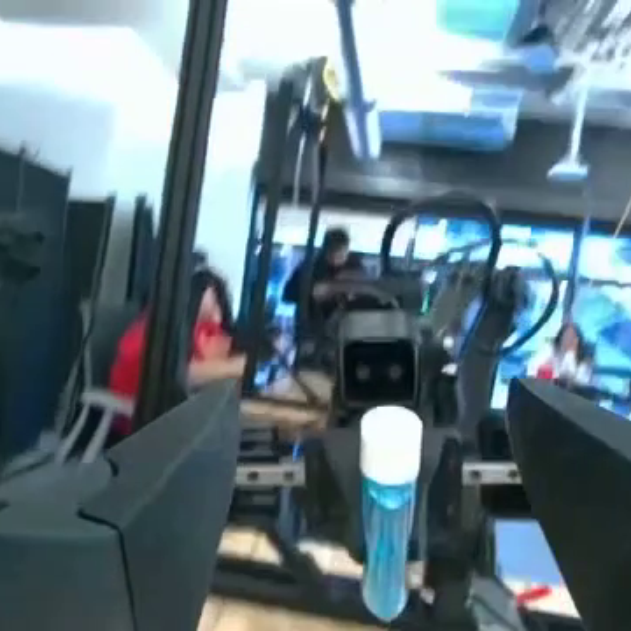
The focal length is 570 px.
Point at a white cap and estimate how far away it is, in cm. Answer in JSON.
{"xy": [391, 423], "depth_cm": 21.3}
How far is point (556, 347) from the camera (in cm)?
427.9
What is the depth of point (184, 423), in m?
0.085
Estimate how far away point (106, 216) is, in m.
3.572
